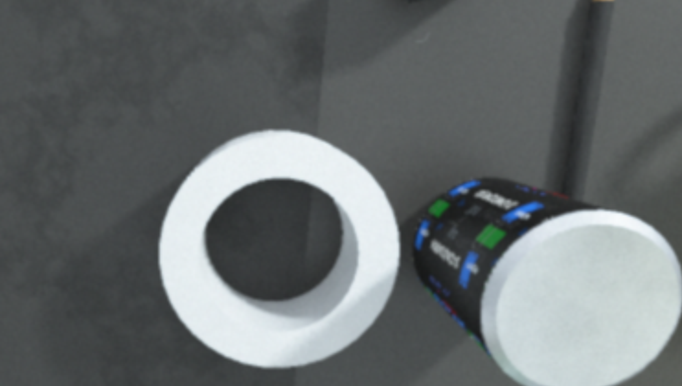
Is the can seen at (x=550, y=283) nearer to the camera than the pen seen at (x=589, y=87), or the other way round?
(a) the pen (b) the can
(b) the can
Tell me the distance from the viewpoint to the spot at pixel (x=26, y=52).
(a) 308 mm (b) 527 mm
(a) 308 mm
What's the distance to the spot at pixel (x=521, y=337) from the camera position?
(a) 251 mm (b) 495 mm
(a) 251 mm
how far away is the spot at pixel (x=247, y=278) from the camera in this shot
(a) 343 mm (b) 551 mm
(a) 343 mm
Is the spot at pixel (x=677, y=241) less than 280 mm out from the lens?
(a) Yes (b) No
(b) No
Give an estimate of the distance between the spot at pixel (x=26, y=52) and the can seen at (x=550, y=283).
(a) 172 mm (b) 267 mm
(b) 267 mm
Verify: the spot at pixel (x=524, y=271) has smaller depth from the camera than the spot at pixel (x=282, y=102).
(a) Yes (b) No
(a) Yes
